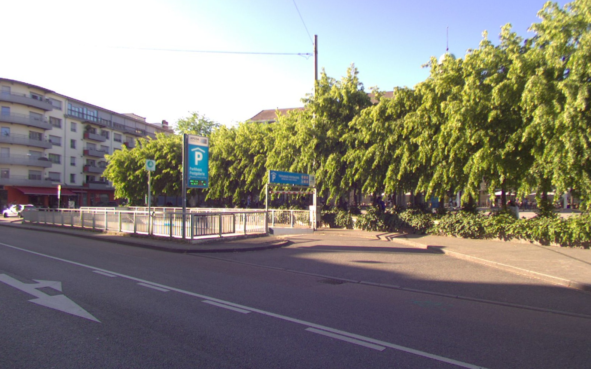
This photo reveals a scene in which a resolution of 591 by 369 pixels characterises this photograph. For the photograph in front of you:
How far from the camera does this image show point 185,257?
11015mm

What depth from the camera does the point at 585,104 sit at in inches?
396

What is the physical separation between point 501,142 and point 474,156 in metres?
1.13

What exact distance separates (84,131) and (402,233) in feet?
206

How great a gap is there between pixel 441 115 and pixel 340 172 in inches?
238

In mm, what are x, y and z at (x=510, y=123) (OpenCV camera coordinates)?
(7493, -2054, 13421)

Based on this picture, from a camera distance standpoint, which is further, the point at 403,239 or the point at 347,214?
the point at 347,214

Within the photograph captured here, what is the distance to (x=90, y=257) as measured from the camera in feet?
34.0

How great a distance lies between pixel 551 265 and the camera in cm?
897

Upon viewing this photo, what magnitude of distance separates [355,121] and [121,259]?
12563 mm

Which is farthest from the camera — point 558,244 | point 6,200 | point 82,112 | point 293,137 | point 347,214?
point 82,112

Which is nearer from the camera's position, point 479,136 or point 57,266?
point 57,266

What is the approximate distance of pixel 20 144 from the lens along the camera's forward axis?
50.8 m

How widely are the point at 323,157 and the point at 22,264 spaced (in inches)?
554

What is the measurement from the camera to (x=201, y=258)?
35.8ft

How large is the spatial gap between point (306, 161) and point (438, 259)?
1136 cm

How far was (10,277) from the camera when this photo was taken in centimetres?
725

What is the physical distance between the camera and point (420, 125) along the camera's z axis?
620 inches

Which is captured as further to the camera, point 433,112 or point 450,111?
point 433,112

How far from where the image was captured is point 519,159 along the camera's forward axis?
13006 mm

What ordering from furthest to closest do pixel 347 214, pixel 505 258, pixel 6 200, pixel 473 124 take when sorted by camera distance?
pixel 6 200
pixel 347 214
pixel 473 124
pixel 505 258

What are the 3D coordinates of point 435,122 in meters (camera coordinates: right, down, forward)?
(5.67, -2.42, 15.44)

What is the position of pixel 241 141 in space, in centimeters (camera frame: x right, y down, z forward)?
(-410, -315, 2798)
